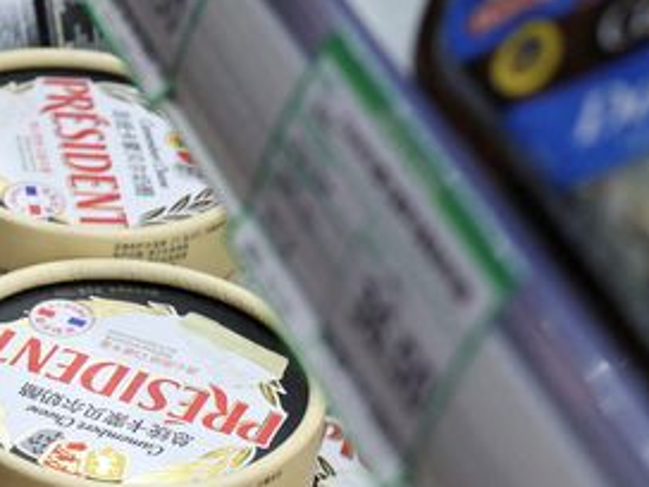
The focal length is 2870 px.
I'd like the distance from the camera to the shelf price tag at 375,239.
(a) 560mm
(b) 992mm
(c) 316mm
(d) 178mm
(a)
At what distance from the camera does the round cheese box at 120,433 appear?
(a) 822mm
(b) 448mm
(a)
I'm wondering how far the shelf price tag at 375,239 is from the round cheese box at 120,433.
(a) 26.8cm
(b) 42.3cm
(a)
